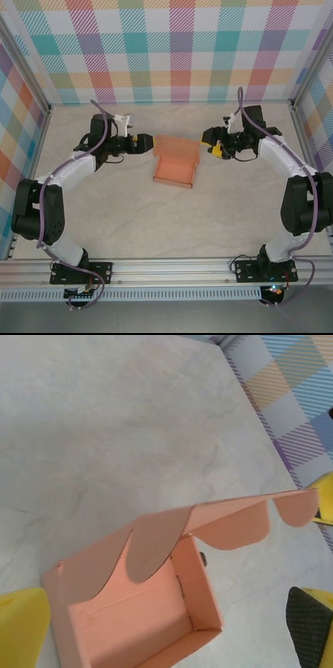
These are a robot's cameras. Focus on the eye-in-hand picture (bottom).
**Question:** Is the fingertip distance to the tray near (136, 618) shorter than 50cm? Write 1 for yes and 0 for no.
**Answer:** 1

